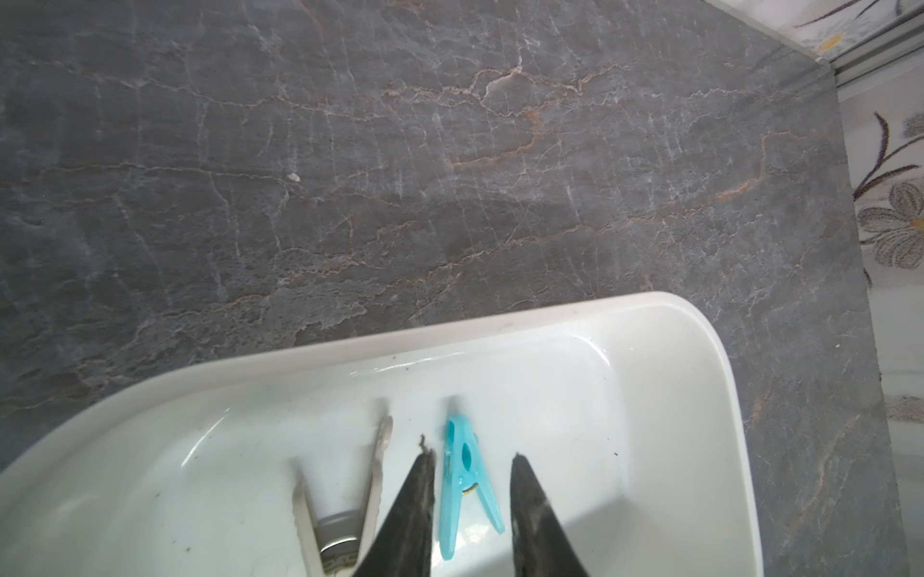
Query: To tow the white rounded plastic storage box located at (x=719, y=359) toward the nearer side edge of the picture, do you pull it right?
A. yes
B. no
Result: A
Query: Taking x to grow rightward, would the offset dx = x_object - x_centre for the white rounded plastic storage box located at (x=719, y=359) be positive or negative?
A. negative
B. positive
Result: B
